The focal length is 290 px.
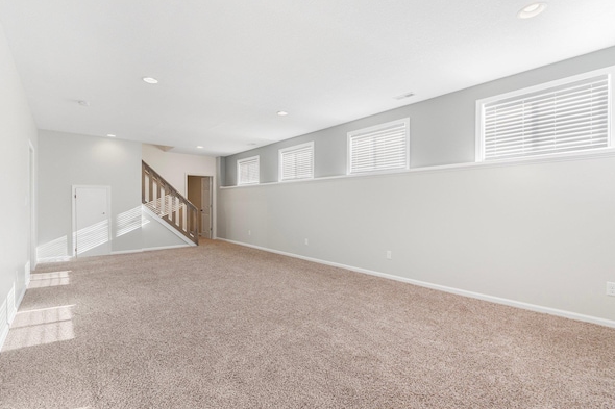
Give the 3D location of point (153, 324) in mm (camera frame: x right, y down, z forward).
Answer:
(-1549, 1205, 2954)

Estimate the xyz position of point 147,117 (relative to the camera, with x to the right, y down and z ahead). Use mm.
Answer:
(-2837, -1557, 5157)

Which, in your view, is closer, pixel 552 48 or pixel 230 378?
pixel 230 378

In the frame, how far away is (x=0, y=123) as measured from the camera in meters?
2.48

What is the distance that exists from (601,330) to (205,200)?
9836 millimetres

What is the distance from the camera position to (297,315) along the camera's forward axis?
317 centimetres

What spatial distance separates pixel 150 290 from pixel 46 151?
450cm

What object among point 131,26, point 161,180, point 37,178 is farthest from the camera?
point 161,180

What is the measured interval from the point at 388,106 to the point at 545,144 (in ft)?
7.07

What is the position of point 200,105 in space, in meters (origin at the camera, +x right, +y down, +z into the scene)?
(-1.68, -1.56, 4.57)

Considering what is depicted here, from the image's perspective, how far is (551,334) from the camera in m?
2.74

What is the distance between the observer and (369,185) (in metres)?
5.10

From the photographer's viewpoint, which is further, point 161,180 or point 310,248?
point 161,180

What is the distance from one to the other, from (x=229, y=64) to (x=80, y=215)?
18.4 ft

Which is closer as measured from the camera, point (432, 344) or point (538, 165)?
point (432, 344)

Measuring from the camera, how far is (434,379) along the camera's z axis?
203 centimetres

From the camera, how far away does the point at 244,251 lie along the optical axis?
24.4 feet

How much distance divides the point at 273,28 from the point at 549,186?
3358mm

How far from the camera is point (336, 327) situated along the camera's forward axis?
2886 millimetres

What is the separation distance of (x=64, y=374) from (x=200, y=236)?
8370mm

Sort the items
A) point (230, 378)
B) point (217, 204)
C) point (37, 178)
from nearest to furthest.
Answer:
1. point (230, 378)
2. point (37, 178)
3. point (217, 204)

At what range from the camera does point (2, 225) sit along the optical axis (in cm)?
254

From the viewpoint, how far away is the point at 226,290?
4.09m
